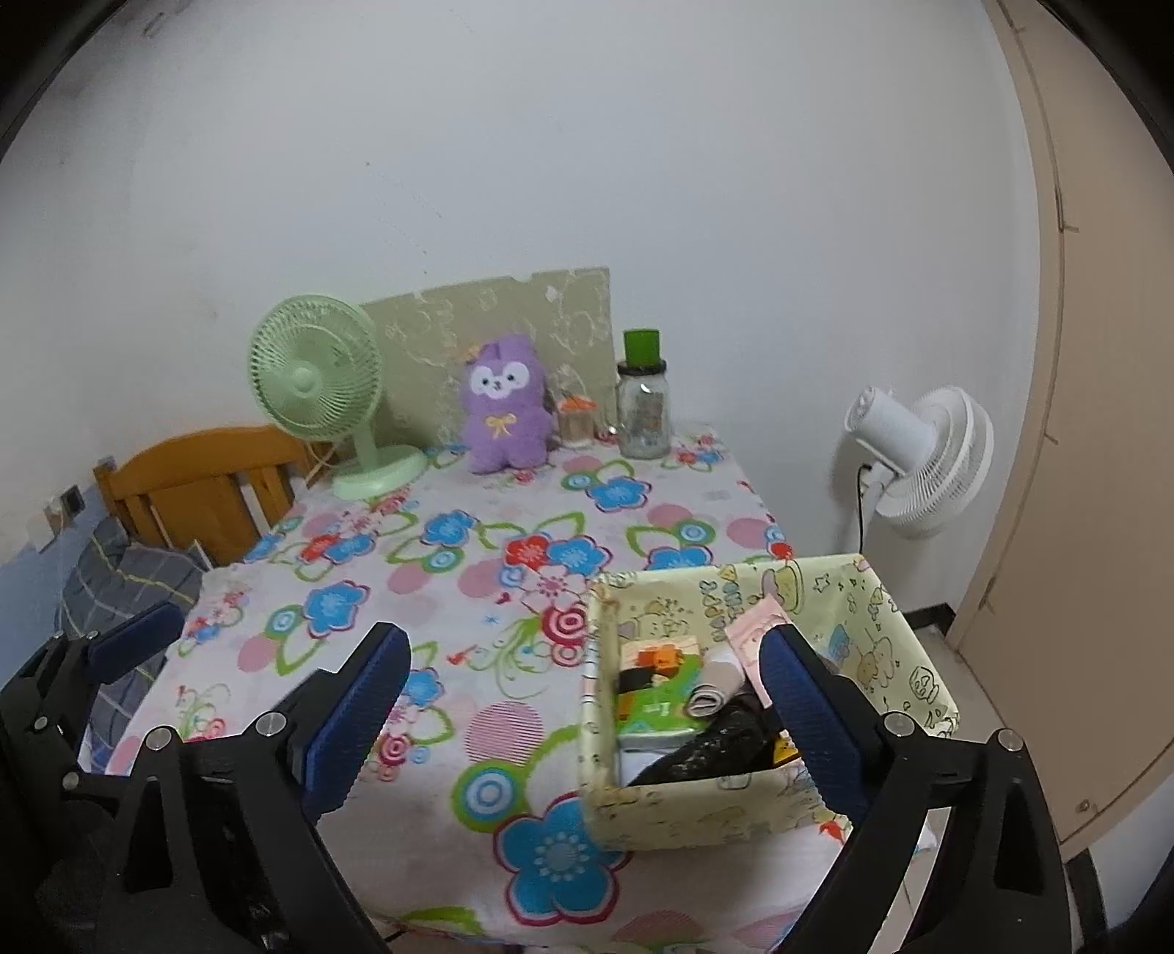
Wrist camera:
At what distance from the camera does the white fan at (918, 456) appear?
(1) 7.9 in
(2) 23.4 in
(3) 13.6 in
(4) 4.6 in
2

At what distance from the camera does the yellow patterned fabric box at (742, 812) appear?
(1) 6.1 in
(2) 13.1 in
1

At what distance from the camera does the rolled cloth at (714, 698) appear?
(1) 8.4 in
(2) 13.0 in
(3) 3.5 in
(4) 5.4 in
1

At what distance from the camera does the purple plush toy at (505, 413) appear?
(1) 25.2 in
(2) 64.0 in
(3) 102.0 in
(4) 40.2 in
1

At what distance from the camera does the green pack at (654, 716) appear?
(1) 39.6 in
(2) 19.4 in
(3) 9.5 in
3

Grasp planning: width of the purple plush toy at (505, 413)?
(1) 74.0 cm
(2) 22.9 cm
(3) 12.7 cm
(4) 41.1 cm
3

